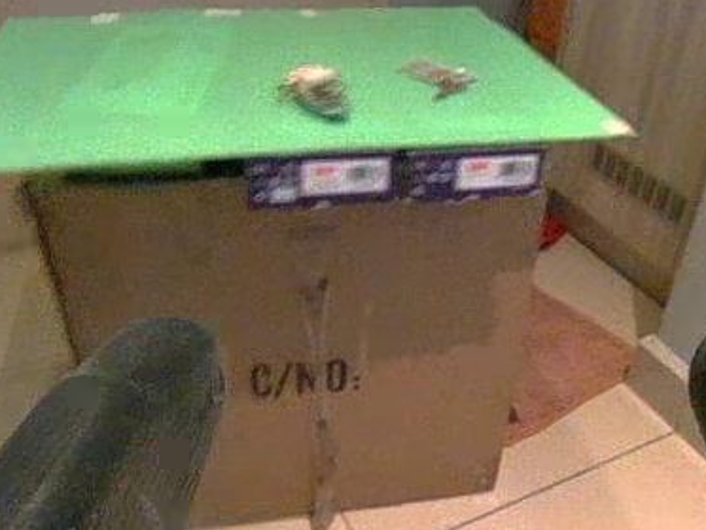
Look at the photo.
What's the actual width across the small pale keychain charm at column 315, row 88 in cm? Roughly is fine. 6cm
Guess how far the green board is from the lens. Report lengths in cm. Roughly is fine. 74cm
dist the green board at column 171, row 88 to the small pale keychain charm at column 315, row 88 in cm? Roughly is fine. 14cm
